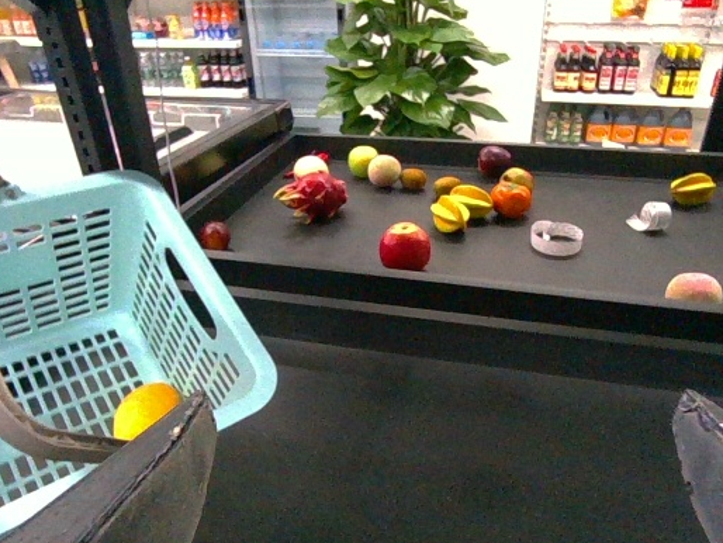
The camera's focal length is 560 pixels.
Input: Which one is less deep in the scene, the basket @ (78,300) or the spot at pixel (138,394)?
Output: the spot at pixel (138,394)
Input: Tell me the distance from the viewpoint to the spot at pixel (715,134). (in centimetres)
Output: 155 cm
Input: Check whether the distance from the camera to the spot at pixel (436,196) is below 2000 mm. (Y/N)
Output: Y
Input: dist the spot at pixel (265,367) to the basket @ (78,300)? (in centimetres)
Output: 29 cm
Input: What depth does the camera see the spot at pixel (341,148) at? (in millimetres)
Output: 1642 mm
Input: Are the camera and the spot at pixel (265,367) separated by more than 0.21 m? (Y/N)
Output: Y
